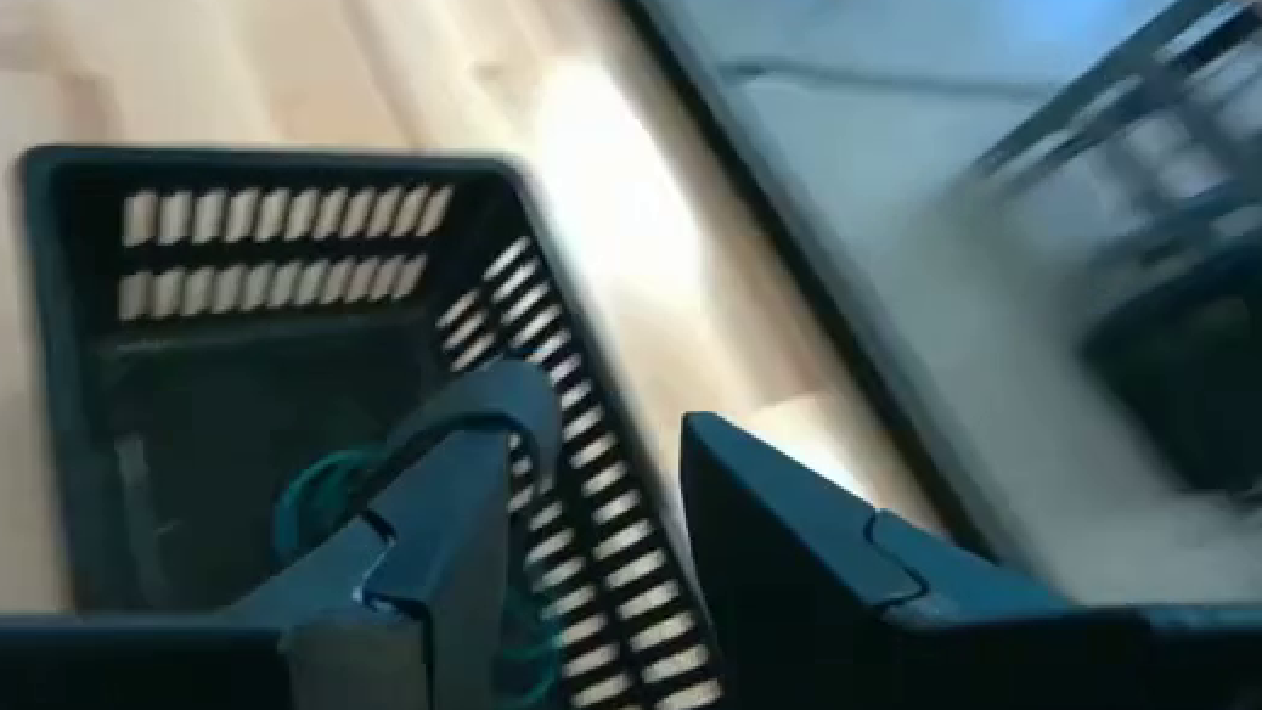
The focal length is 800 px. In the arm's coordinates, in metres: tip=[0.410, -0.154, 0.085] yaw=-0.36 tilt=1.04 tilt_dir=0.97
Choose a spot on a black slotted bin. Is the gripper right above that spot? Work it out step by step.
Black slotted bin: pixel (275, 288)
Where the gripper would land: (421, 634)
Error right in the image ≈ -0.050 m
Error up in the image ≈ 0.073 m
Image right, in the arm's axes = (cos(yaw), sin(yaw)) = (cos(-0.36), sin(-0.36)) = (0.936, -0.352)
Image up, in the arm's axes = (-sin(yaw), cos(yaw)) = (0.352, 0.936)
Move = error right × image right + error up × image up = -0.050 × (0.936, -0.352) + 0.073 × (0.352, 0.936) = (-0.021, 0.086) m
Target = tip + move = (0.410, -0.154) + (-0.021, 0.086) = (0.389, -0.068) m
Length of the move = √((-0.021)² + 0.086²) = 0.089 m
Lined up (within 0.02 m)? 0.089 ≥ 0.02, so no
